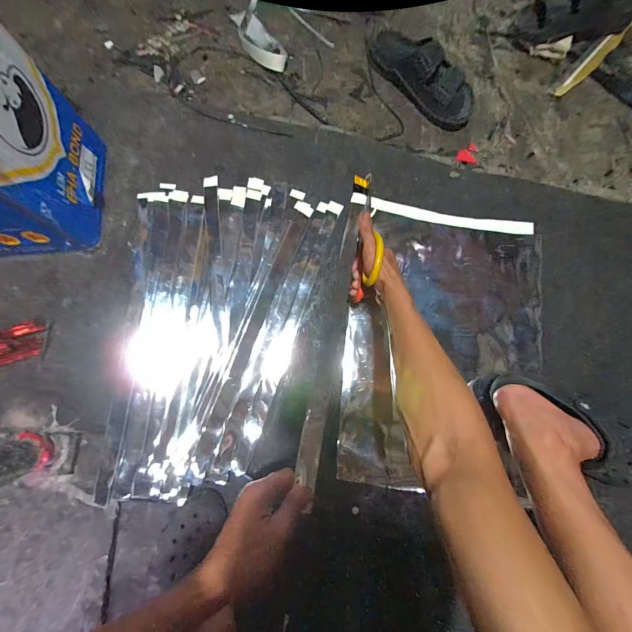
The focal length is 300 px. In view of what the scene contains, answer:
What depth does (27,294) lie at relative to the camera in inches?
21.27

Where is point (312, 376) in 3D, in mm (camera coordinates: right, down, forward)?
(-7, 107, 532)

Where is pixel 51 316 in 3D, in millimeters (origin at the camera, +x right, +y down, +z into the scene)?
(-467, 0, 532)

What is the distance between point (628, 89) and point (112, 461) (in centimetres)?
128.0

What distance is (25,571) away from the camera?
43.5 cm

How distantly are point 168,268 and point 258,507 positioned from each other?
1.391ft

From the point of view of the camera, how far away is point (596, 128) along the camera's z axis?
2.159 feet

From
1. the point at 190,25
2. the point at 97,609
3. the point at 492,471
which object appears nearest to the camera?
the point at 492,471

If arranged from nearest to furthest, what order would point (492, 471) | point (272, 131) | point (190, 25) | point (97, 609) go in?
point (492, 471), point (97, 609), point (272, 131), point (190, 25)

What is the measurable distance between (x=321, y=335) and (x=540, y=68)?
81.1 cm

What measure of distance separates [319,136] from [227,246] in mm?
295

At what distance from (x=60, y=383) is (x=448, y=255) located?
72.7cm

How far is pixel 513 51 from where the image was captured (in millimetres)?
716

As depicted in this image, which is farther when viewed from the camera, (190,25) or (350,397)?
(190,25)

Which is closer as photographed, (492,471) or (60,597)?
(492,471)

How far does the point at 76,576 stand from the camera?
0.434 metres

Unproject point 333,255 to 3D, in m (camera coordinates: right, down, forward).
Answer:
(0.034, -0.116, 0.579)

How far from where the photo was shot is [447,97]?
646 mm

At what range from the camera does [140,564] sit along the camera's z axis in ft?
1.466

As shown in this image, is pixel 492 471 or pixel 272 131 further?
pixel 272 131

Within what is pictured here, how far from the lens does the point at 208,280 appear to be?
0.554 m

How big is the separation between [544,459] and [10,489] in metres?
0.764

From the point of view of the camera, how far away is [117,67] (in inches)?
25.82
